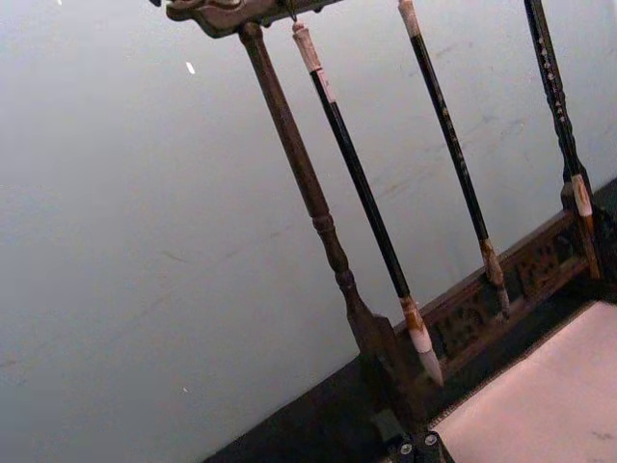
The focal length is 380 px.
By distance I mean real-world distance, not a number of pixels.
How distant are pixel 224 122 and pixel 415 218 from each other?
0.24 metres

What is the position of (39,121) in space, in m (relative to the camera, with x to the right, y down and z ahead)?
(-0.217, -0.084, 0.301)

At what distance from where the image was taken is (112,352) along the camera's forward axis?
356 millimetres

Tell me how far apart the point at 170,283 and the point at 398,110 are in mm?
295

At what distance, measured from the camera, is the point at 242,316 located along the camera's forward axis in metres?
0.39

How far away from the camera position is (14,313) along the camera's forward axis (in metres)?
0.32

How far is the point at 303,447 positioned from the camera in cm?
29.3

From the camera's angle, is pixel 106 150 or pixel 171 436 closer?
pixel 106 150

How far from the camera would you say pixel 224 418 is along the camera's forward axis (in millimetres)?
406

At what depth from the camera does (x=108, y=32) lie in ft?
1.00

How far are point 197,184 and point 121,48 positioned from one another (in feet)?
0.41

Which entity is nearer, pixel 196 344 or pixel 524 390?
pixel 524 390

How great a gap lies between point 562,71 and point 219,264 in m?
0.48

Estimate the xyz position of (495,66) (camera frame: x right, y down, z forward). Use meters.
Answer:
(0.217, -0.187, 0.441)

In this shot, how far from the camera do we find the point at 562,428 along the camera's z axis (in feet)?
0.71

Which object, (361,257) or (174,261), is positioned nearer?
(174,261)

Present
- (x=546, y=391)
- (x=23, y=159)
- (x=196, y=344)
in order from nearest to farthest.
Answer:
(x=546, y=391)
(x=23, y=159)
(x=196, y=344)

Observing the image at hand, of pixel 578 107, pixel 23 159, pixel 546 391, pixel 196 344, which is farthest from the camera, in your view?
pixel 578 107

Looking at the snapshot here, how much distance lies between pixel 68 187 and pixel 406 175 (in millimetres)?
332

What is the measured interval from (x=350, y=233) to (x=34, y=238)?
29.4 centimetres

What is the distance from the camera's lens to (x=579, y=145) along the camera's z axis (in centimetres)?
50.7

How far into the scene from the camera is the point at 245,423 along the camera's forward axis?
41.6 cm

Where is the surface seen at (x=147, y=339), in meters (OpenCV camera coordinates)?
(-0.156, 0.109, 0.365)
